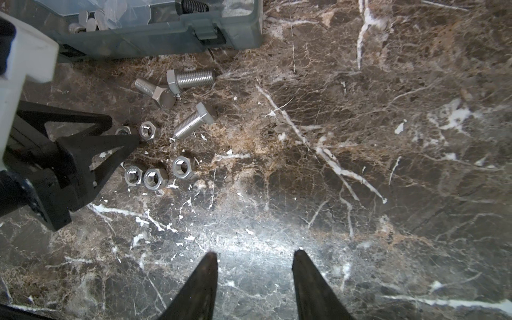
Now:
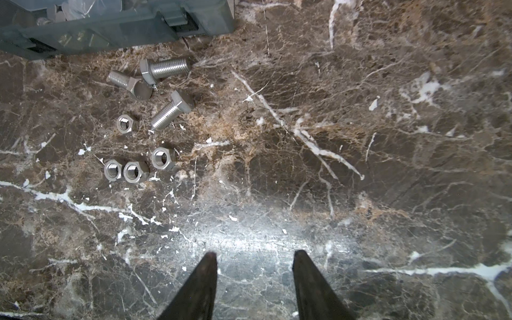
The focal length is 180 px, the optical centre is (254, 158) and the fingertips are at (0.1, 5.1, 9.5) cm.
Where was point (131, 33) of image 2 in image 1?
[158, 42]
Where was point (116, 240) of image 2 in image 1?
[132, 244]
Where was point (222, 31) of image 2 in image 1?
[249, 45]
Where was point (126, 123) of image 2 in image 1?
[149, 130]
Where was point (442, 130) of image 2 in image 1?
[471, 159]
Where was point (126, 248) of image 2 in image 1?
[141, 252]
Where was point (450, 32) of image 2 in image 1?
[484, 60]
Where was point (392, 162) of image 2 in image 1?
[416, 188]
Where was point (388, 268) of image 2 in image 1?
[408, 295]
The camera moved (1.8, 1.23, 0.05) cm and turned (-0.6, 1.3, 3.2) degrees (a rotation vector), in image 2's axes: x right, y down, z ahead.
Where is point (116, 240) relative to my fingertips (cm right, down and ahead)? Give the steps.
Match in image 1: (132, 244)
Lens distortion: small, but non-square pixels can throw off triangulation
Depth ≈ 22.7 cm
Right of the camera ≈ -17.5 cm
Down from the camera ≈ 9.7 cm
Offset = (right, down, depth) − fingertips = (-17.5, 9.7, 22.7) − (0.1, 5.1, 9.5) = (-17.6, 4.6, 13.2) cm
Is that point where the fingertips would close? no
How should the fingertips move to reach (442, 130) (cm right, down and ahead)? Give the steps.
Match in image 1: (471, 159)
Lens distortion: small
With the camera's turn undone = (471, 159) rotated by (0.6, -1.3, -3.2) degrees = (461, 145)
Parallax in x = 461 − 442 = 19 px
Pixels from centre = 461 − 254 = 207 px
Depth = (focal length × move right − pixels from centre × move ahead) / parallax = (180 × 1.8 − 207 × 0.05) / 19 = (324 − 10.35) / 19 = 313.65 / 19 = 16.5 cm
Right of the camera ≈ 17.2 cm
Down from the camera ≈ -2.4 cm
Offset = (right, down, depth) − fingertips = (17.2, -2.4, 16.5) − (0.1, 5.1, 9.5) = (17.1, -7.5, 7.0) cm
Is that point where the fingertips would close? no
